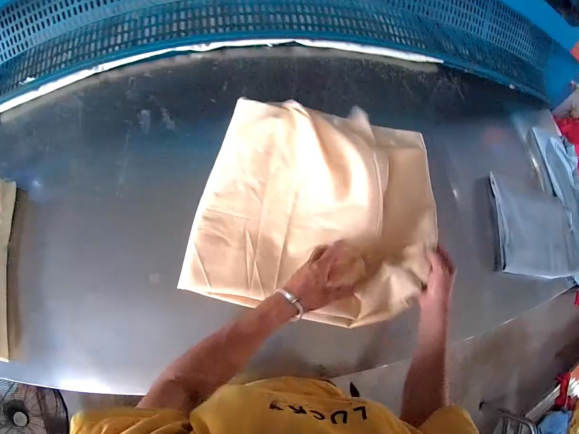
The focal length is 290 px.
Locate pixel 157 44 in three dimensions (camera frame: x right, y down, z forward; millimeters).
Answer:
(-329, -475, 628)

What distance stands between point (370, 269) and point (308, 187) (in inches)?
7.51

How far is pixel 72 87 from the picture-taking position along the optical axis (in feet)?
2.036

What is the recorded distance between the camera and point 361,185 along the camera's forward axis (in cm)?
52.6

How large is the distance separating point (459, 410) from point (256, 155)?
51.6cm

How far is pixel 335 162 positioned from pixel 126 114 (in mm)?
509

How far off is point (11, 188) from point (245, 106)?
0.620 metres

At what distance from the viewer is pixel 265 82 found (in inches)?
26.93

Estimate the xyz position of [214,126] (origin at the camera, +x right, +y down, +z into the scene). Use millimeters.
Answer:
(-163, -205, 620)

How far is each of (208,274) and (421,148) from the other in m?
0.575

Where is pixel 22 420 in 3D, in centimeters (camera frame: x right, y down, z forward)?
(-115.2, 88.5, 62.3)

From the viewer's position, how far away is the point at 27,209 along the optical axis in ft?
1.593

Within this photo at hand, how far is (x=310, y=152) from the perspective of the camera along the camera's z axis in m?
0.513

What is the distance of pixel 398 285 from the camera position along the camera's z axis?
1.510ft

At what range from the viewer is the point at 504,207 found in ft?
2.177

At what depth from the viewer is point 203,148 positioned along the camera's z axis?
0.595m

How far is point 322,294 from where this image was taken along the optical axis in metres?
0.425
